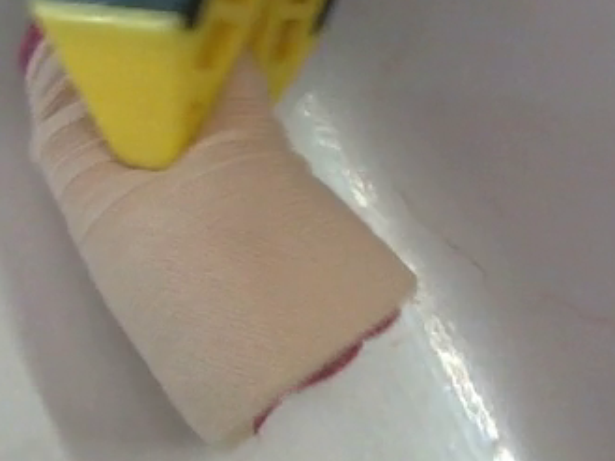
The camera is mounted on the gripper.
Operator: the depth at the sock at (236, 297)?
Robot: 5.5 in
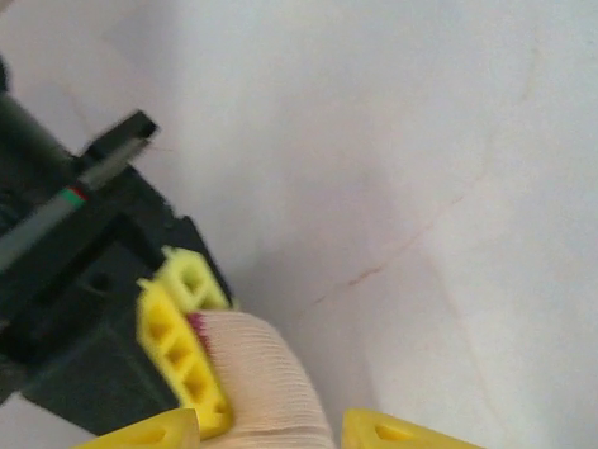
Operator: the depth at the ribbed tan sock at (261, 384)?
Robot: 6.1 in
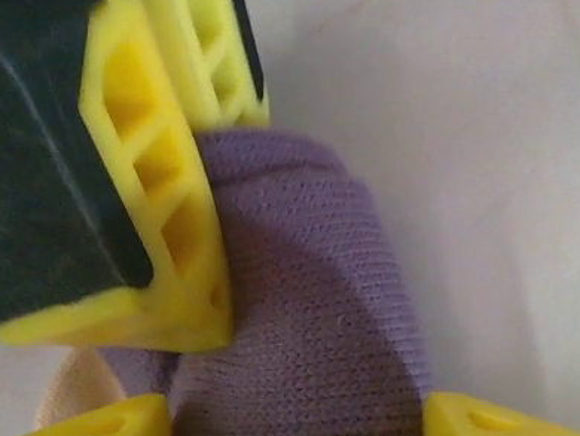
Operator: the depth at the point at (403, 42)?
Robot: 5.4 in
